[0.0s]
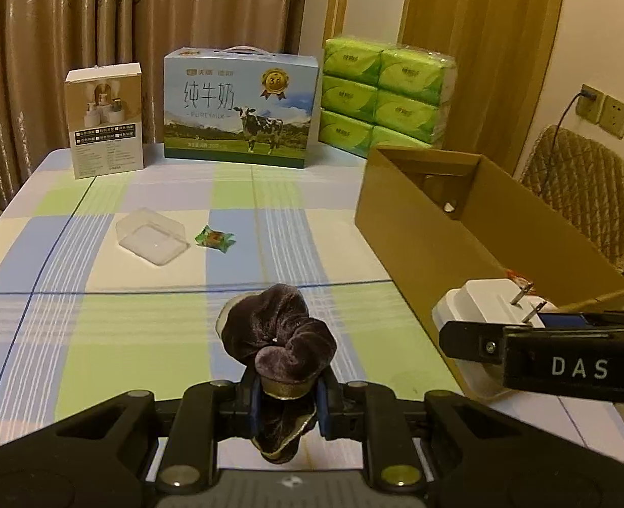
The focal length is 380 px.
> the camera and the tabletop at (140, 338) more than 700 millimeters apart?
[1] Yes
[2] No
2
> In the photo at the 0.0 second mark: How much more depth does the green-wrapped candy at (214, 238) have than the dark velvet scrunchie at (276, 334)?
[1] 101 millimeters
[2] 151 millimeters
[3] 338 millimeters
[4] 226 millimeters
3
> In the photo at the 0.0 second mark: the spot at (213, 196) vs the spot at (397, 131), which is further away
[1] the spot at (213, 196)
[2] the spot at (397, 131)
2
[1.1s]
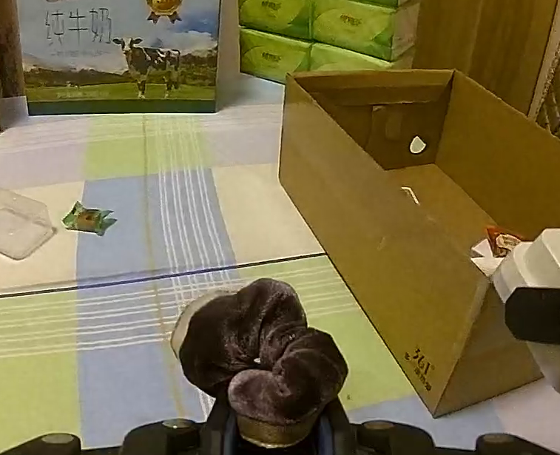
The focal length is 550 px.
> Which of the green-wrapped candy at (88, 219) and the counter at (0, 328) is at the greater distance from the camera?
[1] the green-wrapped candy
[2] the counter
1
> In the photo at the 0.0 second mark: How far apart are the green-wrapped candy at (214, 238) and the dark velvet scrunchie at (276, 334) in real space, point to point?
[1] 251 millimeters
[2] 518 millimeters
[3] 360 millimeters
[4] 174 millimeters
3
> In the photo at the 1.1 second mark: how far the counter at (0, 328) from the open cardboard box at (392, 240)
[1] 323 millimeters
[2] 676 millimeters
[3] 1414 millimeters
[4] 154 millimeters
1
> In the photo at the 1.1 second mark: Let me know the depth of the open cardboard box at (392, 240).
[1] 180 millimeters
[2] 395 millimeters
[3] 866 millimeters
2
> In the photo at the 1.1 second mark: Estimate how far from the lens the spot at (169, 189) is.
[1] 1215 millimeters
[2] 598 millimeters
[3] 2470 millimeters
2
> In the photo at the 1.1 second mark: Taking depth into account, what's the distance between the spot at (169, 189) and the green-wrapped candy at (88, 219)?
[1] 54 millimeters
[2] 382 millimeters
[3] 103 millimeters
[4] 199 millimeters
3
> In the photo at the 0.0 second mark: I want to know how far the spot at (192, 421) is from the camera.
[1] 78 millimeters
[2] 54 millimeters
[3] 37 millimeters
1
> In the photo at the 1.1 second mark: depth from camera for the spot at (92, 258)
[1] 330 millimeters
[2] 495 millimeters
2
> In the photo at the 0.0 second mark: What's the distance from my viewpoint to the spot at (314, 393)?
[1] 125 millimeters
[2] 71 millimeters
1
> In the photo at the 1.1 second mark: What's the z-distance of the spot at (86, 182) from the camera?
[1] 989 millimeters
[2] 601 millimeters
2
